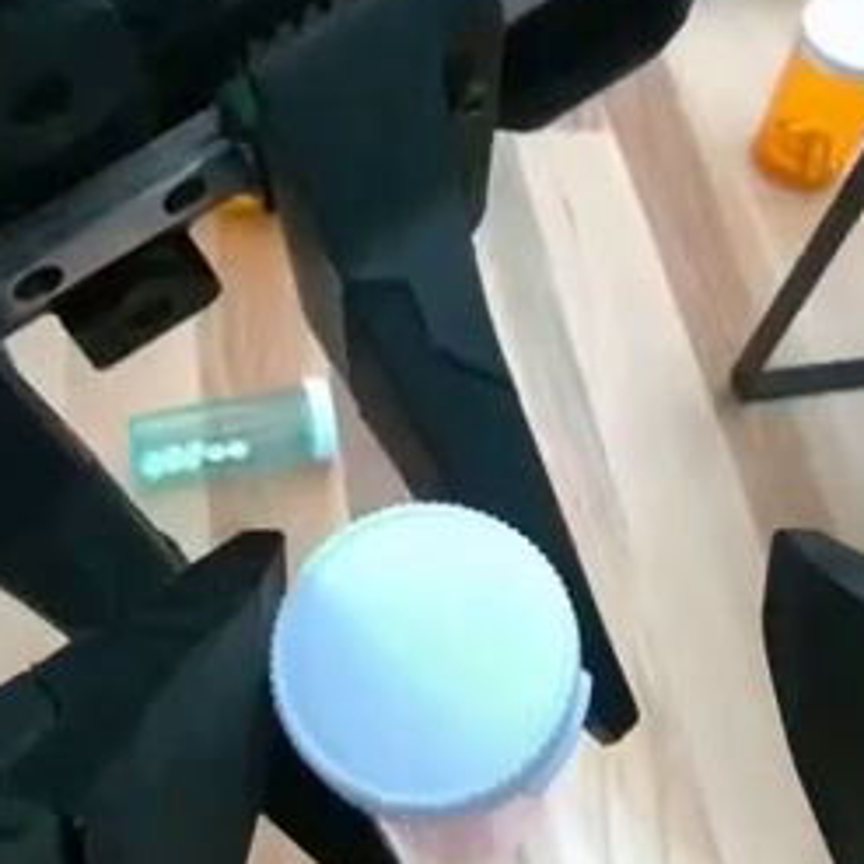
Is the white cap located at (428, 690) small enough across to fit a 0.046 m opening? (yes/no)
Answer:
yes
